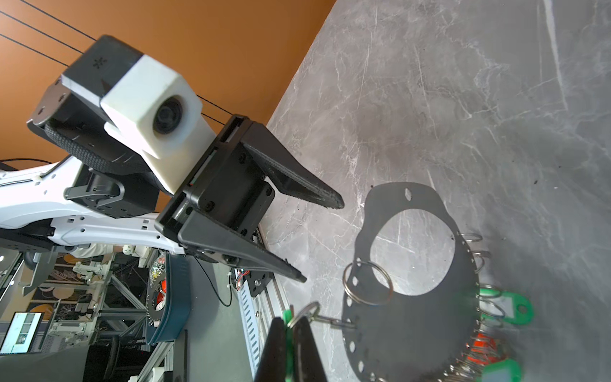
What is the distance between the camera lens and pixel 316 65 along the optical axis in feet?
1.767

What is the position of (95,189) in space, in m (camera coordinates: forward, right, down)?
(0.234, -0.216, -0.002)

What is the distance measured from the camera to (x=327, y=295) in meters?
0.345

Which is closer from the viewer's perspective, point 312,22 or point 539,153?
point 539,153

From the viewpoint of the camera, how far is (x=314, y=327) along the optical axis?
34.5cm

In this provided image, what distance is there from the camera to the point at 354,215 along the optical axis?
34.9 cm

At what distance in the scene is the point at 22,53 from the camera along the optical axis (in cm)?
43.4

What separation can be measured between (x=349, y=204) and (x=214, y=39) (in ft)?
1.581

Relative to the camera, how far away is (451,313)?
23.3cm

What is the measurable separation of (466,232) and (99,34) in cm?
70.3

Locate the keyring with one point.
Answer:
[388,278]

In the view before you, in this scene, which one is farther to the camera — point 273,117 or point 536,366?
point 273,117

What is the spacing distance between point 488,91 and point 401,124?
93 millimetres

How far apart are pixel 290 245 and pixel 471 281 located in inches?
10.71

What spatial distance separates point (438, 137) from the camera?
0.958 feet

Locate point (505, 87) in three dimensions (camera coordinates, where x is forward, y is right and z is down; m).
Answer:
(0.257, 0.200, -0.098)

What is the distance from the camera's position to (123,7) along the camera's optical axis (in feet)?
1.506

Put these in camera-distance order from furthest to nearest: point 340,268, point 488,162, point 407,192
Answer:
point 340,268
point 407,192
point 488,162
